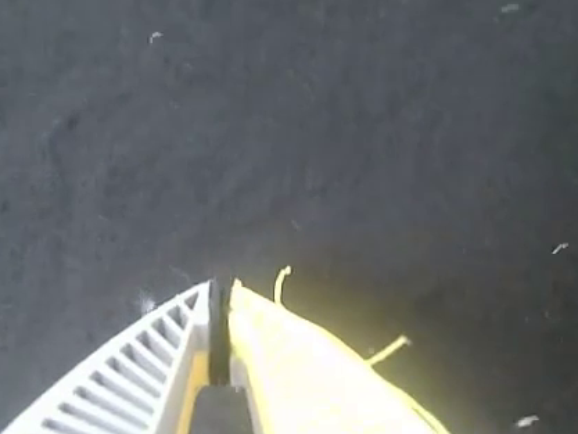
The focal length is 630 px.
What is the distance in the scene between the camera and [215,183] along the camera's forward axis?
0.16 meters

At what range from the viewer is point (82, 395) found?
9.5 centimetres

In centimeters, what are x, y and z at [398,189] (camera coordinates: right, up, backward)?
(2.7, 0.7, -15.8)

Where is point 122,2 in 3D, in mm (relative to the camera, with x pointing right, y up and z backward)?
(-45, 58, -171)

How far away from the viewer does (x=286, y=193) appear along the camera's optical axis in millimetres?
158

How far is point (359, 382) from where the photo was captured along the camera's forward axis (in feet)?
0.32

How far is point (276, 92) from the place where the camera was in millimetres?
164

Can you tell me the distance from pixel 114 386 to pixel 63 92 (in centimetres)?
9.7

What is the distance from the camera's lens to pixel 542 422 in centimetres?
14.6

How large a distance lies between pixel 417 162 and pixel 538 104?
1.37 inches

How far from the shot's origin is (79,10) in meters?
0.17

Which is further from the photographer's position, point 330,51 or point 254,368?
point 330,51

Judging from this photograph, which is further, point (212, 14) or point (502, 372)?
point (212, 14)

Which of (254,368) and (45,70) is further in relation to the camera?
(45,70)

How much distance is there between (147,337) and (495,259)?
8.8 centimetres

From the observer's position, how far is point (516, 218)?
0.512 feet

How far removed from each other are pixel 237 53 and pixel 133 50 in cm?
2.8

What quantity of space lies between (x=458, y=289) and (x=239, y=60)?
0.08 metres

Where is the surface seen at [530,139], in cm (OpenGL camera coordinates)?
(6.1, 2.0, -16.1)

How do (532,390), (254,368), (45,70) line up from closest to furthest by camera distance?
(254,368)
(532,390)
(45,70)

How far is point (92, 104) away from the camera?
0.17 metres

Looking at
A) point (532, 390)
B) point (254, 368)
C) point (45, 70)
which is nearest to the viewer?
point (254, 368)

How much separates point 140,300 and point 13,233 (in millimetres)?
37
